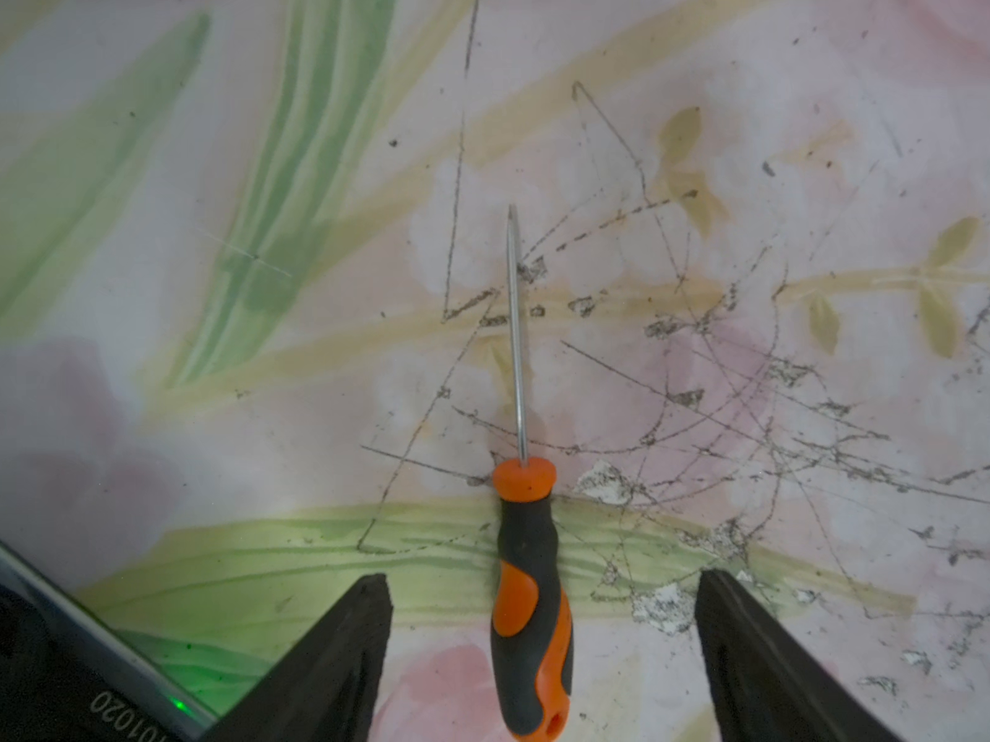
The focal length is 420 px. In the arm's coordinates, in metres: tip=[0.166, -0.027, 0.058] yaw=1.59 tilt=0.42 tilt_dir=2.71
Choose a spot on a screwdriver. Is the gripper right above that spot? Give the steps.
Screwdriver: at (531, 616)
Where the gripper would land: (525, 535)
Offset right in the image ≈ 0.001 m
Offset up in the image ≈ -0.022 m
Image right, in the arm's axes = (cos(yaw), sin(yaw)) = (cos(1.59), sin(1.59)) = (-0.019, 1.000)
Image up, in the arm's axes = (-sin(yaw), cos(yaw)) = (-1.000, -0.019)
Move = offset right · image right + offset up · image up = 0.001 · (-0.019, 1.000) + (-0.022) · (-1.000, -0.019) = (0.022, 0.001) m
New position = tip + move = (0.166, -0.027) + (0.022, 0.001) = (0.188, -0.026) m
Length of the move = √(0.022² + 0.001²) = 0.022 m
Lined up (within 0.02 m)? 0.022 ≥ 0.02, so no
